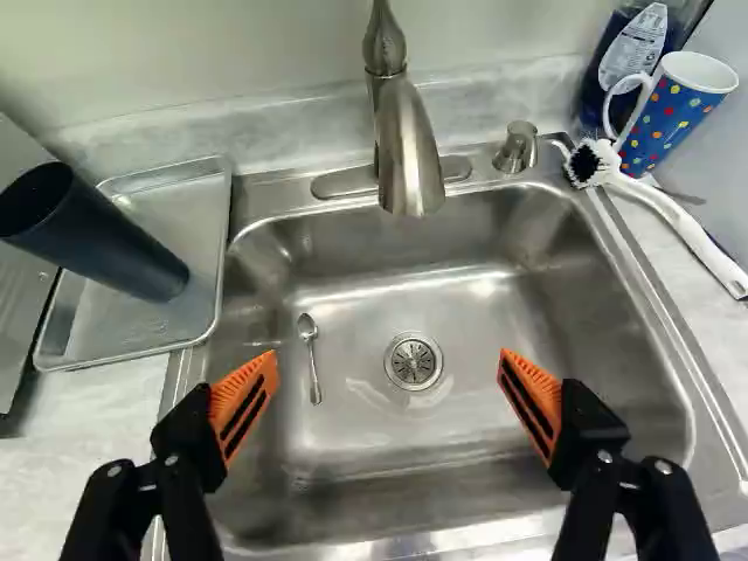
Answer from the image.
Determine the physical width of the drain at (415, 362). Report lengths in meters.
0.109 m.
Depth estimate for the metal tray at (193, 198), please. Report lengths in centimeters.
45.5 cm.
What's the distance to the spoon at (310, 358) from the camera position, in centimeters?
54.6 cm.
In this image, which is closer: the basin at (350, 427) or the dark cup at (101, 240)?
The dark cup.
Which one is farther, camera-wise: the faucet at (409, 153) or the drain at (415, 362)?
The drain.
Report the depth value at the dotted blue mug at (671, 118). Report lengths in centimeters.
33.4 cm.
